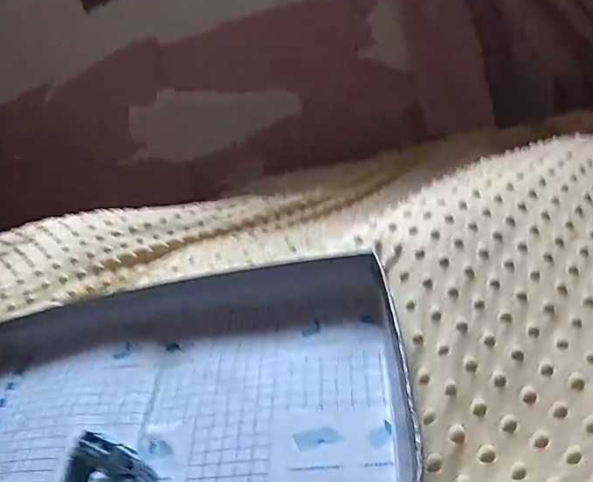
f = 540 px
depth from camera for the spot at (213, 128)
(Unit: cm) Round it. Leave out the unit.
113
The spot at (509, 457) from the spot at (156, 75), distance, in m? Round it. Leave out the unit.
1.06
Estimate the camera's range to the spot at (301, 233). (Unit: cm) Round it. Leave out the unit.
65
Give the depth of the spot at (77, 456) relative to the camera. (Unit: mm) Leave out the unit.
270
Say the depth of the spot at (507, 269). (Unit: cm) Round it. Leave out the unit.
36
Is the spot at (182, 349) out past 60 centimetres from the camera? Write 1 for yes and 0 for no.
0
